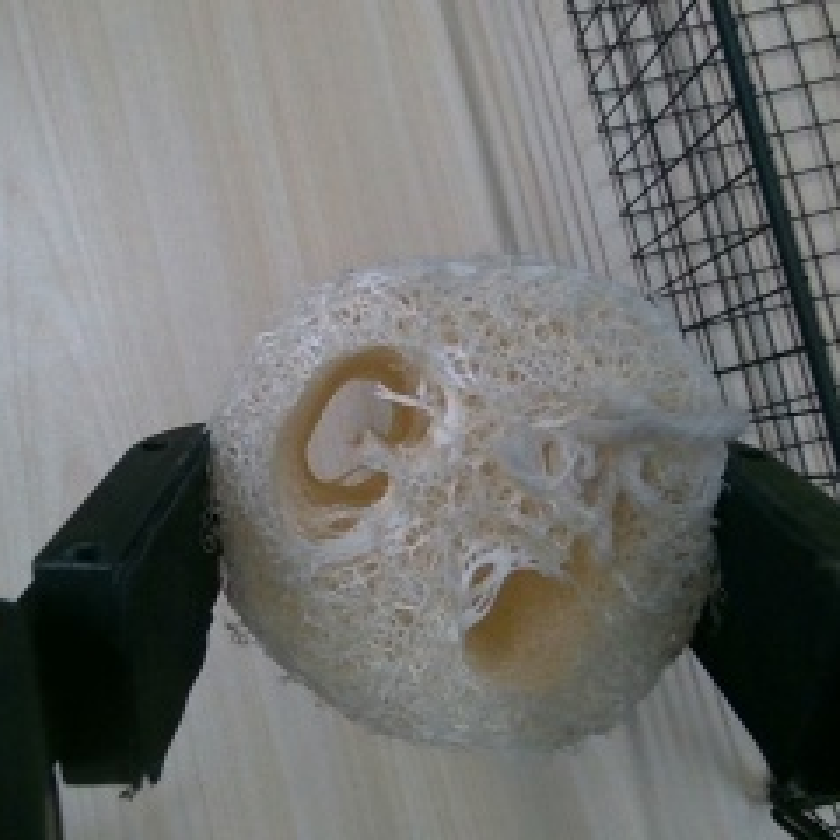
true width of the loofah sponge located at (x=474, y=425): 5.9 cm
the loofah sponge located at (x=474, y=425) depth value: 8.2 cm
